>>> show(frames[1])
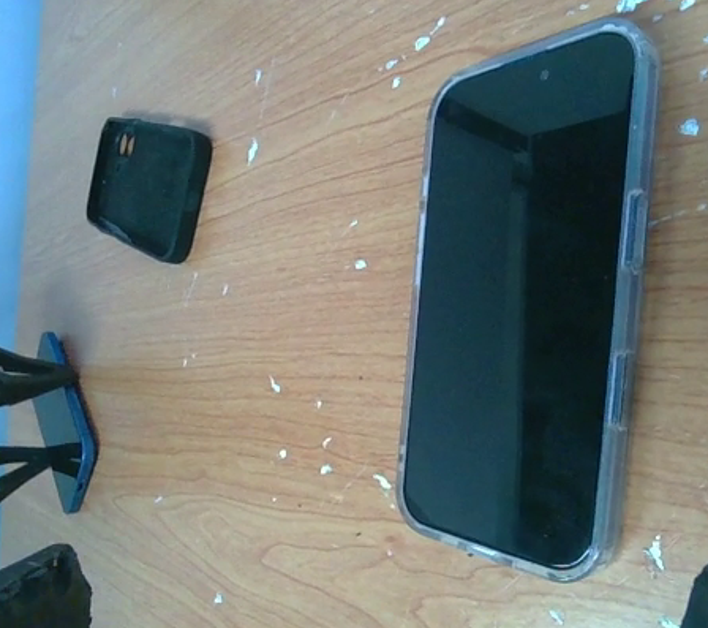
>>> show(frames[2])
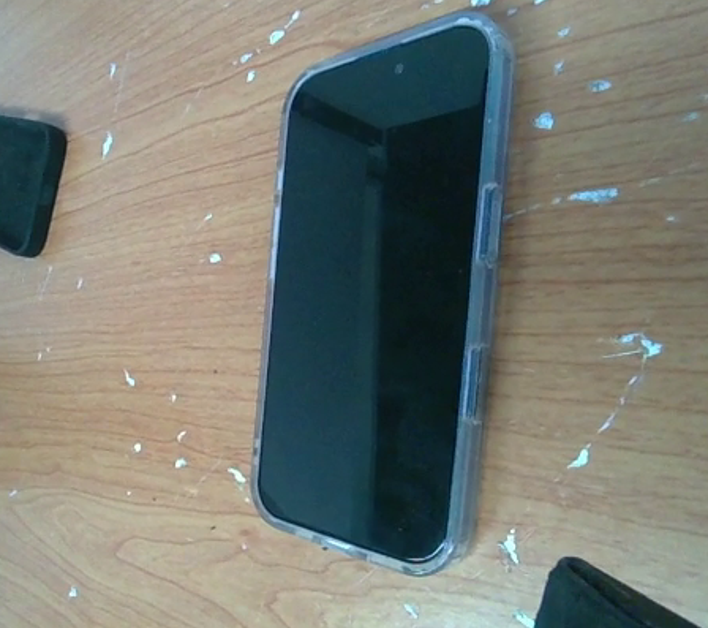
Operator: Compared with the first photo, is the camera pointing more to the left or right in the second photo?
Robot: right
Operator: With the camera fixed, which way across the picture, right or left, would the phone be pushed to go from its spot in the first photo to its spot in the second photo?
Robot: left
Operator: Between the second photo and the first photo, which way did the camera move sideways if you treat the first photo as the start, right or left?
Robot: right
